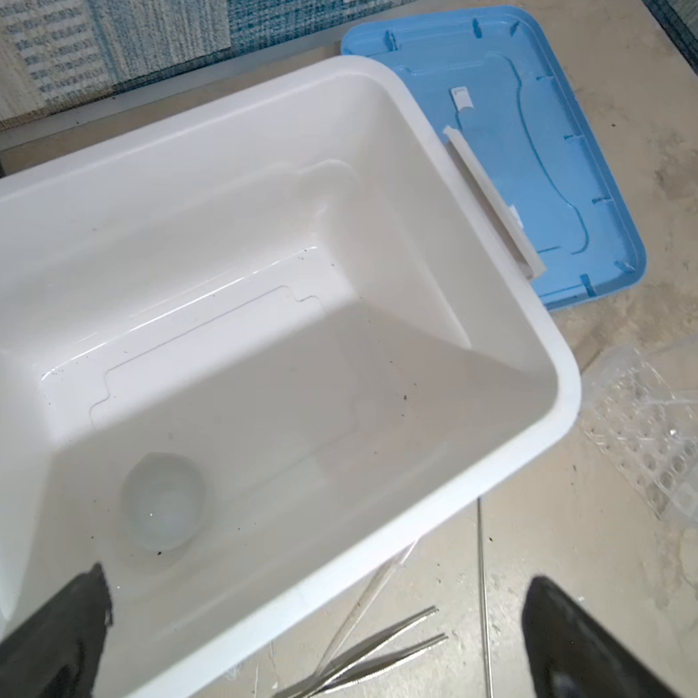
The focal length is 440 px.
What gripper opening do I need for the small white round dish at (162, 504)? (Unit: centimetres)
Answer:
6.4 cm
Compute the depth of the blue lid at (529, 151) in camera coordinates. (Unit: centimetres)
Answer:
47.8 cm
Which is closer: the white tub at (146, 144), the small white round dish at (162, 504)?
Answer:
the white tub
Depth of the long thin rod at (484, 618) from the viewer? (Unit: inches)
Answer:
14.2 in
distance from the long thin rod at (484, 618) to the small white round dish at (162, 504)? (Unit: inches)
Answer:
10.7 in
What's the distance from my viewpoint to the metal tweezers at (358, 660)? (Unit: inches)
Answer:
13.3 in
